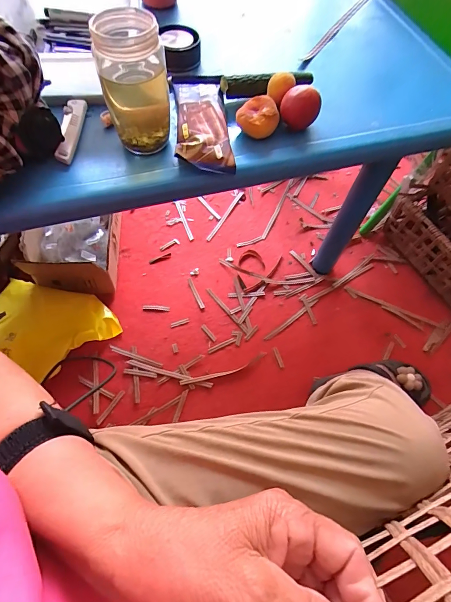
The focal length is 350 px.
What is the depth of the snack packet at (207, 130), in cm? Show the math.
Opposite edges: (201, 76), (207, 171)
Physical size ≈ 13.1 cm
Size in the image = √((207 − 201)² + (171 − 76)²) = 95 px
Depth = focal length × physical size ÷ size in the image = 350 × 13.1 ÷ 95 = 48.3 cm
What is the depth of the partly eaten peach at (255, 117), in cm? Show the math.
Opposite edges: (257, 96), (257, 140)
Physical size ≈ 6.0 cm
Size in the image = 140 − 96 = 44 px
Depth = focal length × physical size ÷ size in the image = 350 × 6.0 ÷ 44 = 47.7 cm
